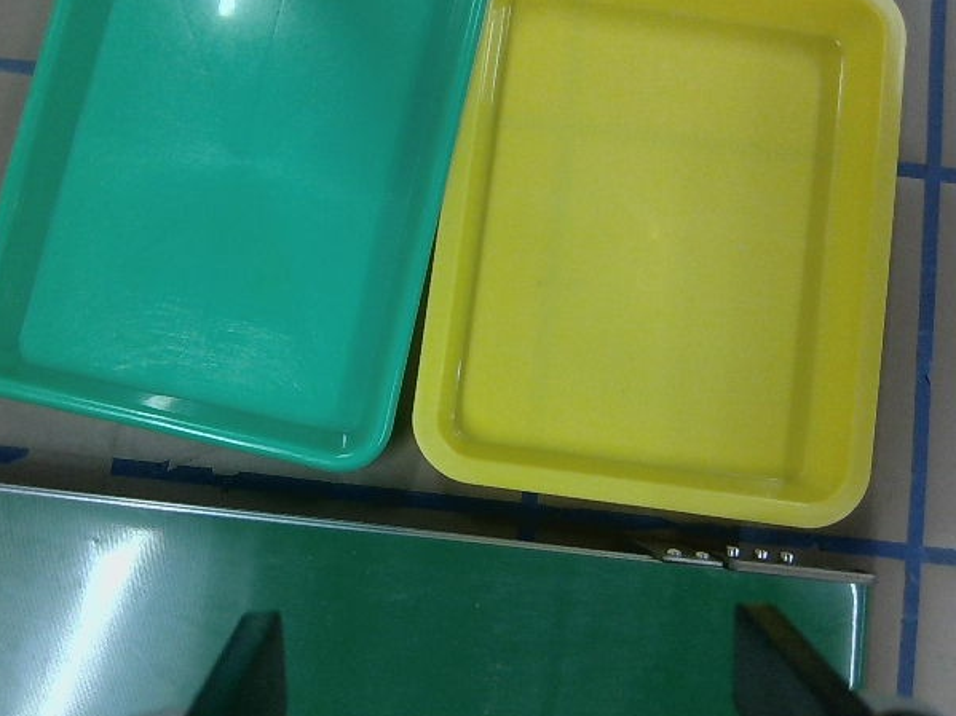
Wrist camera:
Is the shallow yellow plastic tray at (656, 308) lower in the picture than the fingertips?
No.
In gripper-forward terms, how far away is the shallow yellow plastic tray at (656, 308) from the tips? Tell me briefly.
Looks like 11.8 inches.
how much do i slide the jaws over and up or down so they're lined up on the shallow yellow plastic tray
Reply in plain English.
4.5 inches to the right and 2.2 inches up, then it's aligned.
